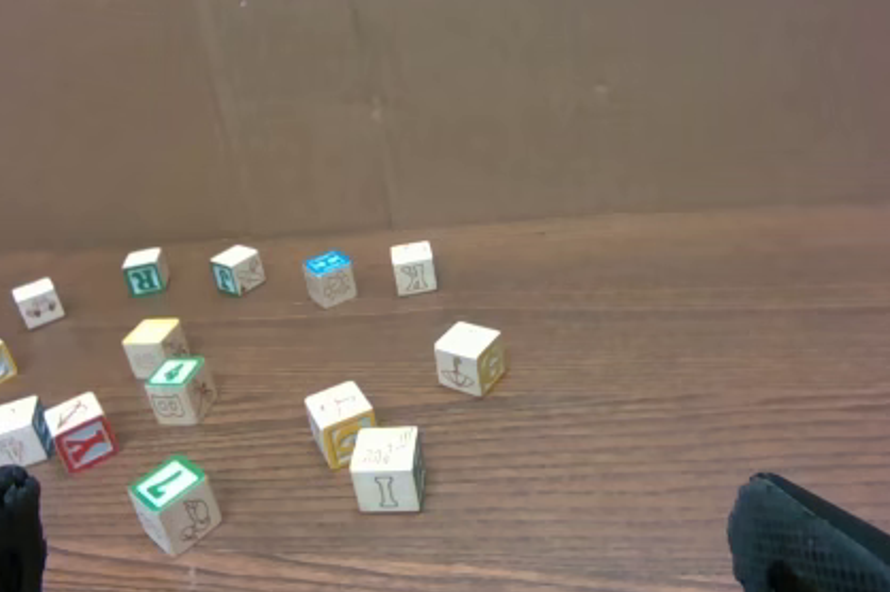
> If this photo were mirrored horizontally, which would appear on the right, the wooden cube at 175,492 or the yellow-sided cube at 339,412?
the wooden cube
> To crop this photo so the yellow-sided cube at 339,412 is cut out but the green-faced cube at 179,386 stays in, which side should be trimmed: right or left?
right
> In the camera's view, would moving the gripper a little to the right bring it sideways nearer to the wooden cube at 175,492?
no
